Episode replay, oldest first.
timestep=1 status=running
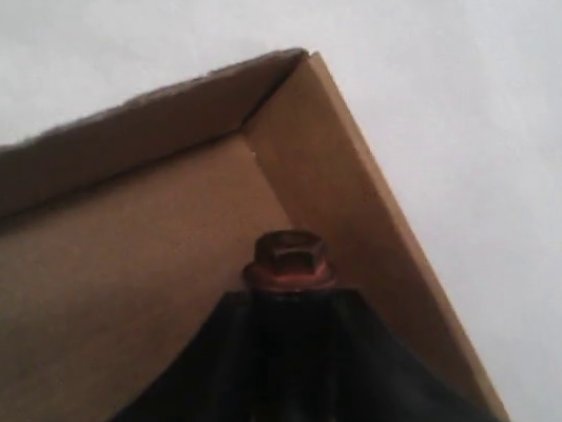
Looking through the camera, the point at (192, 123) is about 15 cm away.
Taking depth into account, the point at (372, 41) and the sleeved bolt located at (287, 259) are 14 cm apart.
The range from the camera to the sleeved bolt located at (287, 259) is 11 cm.
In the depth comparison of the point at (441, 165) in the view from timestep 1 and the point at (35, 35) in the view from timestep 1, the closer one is the point at (35, 35) in the view from timestep 1.
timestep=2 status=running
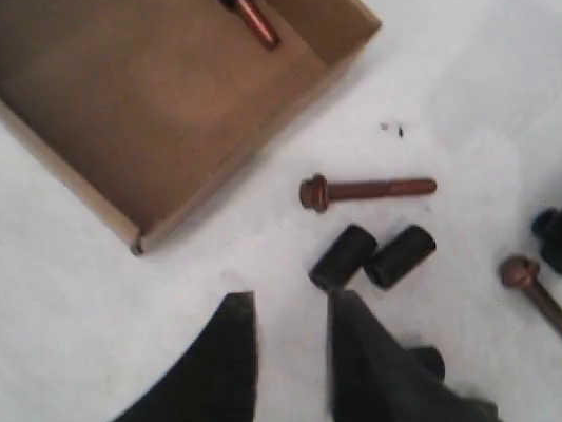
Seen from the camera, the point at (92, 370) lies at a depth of 22 cm.
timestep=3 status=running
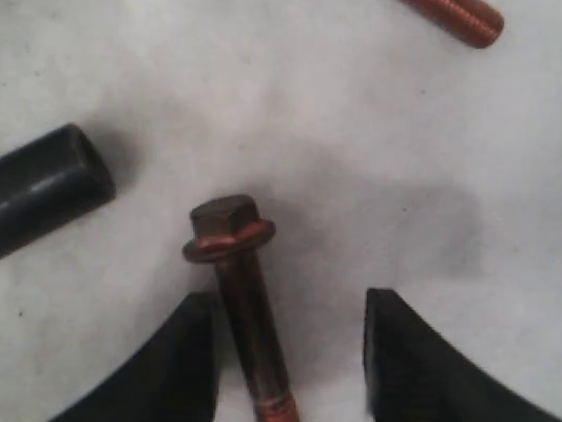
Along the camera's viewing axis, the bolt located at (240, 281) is 11 cm out.
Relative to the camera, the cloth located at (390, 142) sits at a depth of 13 cm.
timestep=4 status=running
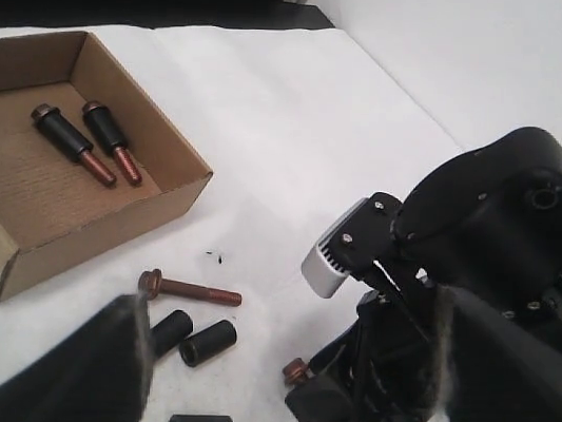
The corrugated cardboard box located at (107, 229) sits 31 cm from the camera.
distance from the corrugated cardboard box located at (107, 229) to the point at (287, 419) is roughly 16 cm
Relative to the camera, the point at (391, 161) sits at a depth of 61 cm.
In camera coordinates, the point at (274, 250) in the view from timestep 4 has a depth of 43 cm.
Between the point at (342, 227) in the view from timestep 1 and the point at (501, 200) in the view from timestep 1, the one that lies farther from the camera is the point at (501, 200) in the view from timestep 1.
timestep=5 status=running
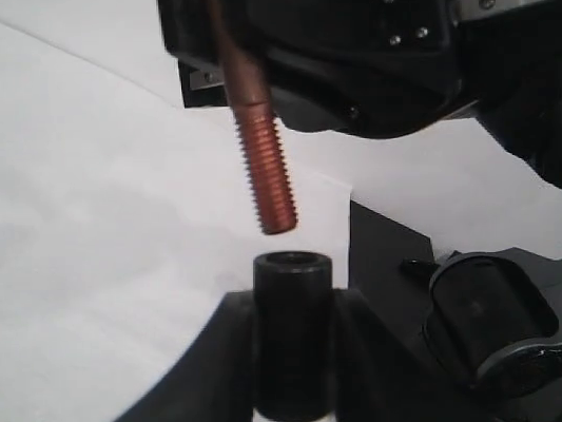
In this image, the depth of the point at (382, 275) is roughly 61 cm.
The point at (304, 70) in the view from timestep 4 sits 64 cm from the camera.
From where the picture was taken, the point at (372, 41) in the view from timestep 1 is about 21 cm away.
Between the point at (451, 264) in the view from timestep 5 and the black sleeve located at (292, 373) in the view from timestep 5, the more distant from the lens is the point at (451, 264) in the view from timestep 5.
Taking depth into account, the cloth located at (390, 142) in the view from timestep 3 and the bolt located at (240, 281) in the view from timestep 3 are 5 cm apart.
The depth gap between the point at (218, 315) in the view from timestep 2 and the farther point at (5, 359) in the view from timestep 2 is 11 cm.
